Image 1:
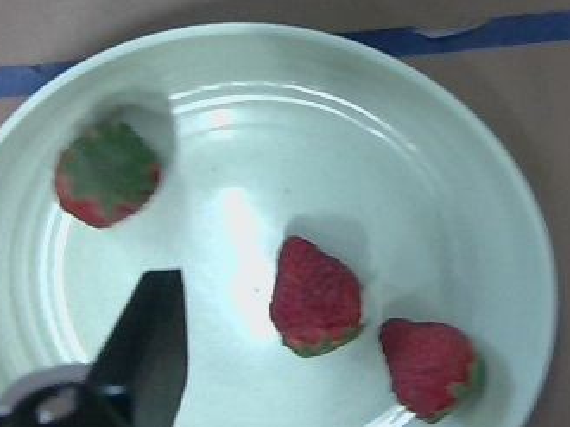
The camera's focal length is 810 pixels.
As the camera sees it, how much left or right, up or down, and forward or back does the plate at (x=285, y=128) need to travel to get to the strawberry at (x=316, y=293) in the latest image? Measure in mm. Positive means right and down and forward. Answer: [11, 55, -3]
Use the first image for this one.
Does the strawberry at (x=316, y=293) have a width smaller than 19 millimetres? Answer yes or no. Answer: no
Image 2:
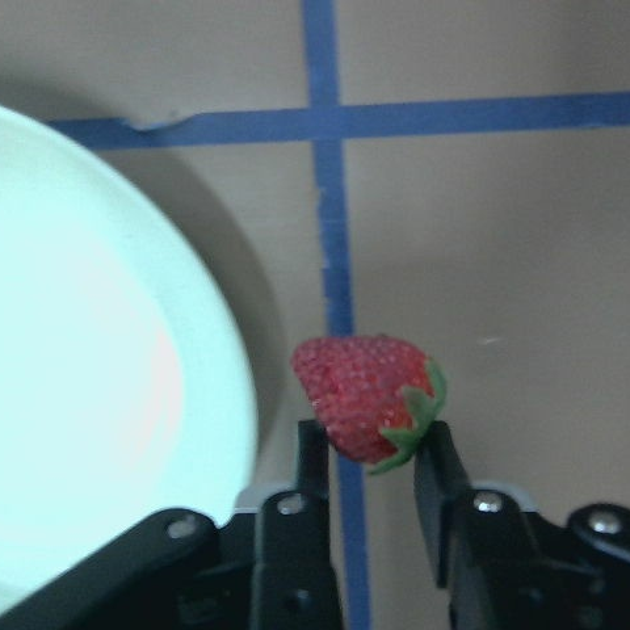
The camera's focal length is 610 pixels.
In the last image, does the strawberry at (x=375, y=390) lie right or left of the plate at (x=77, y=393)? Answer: right
